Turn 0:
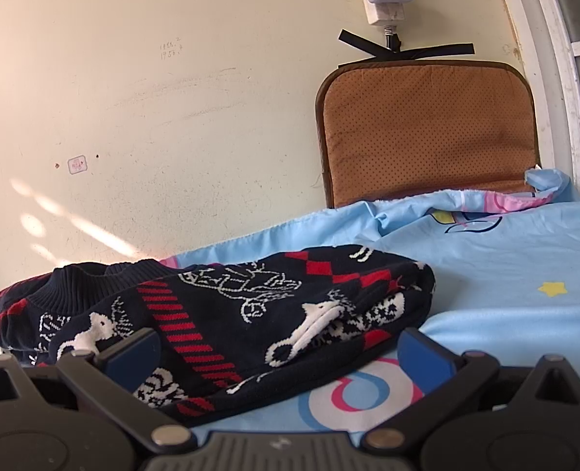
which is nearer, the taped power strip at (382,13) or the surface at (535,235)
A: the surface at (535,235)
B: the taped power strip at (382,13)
A
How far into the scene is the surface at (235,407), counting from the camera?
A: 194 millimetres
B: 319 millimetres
A
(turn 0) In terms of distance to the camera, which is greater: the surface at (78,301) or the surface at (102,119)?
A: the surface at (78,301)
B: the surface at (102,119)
B
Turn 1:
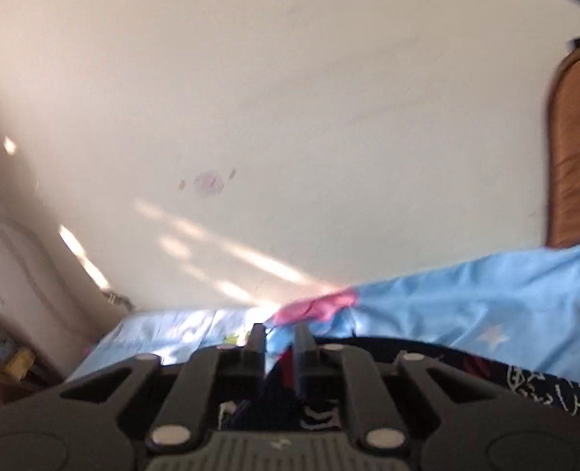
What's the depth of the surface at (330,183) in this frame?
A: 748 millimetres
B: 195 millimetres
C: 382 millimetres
C
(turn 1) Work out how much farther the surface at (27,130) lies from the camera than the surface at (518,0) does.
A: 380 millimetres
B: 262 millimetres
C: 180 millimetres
B
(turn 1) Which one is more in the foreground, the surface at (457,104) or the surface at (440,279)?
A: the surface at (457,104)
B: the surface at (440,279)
A
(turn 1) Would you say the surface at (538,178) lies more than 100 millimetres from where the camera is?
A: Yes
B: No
A
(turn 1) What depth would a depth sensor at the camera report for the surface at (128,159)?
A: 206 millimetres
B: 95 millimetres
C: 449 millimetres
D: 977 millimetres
C
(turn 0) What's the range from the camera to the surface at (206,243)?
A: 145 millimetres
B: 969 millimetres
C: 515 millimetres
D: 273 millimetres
C
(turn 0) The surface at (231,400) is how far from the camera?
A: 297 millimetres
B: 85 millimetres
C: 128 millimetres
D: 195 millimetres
D
